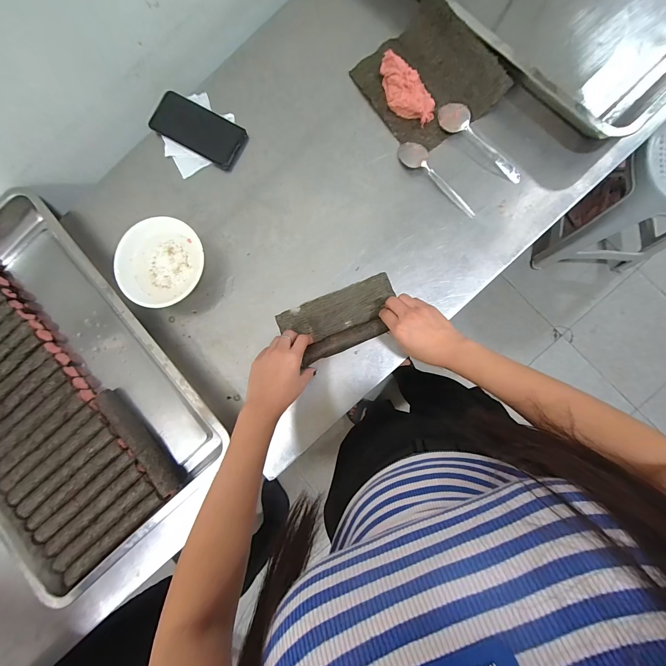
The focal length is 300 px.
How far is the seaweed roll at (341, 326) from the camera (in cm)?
47.7
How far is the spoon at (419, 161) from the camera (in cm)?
48.7
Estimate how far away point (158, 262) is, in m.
0.48
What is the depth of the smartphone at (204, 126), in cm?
53.1
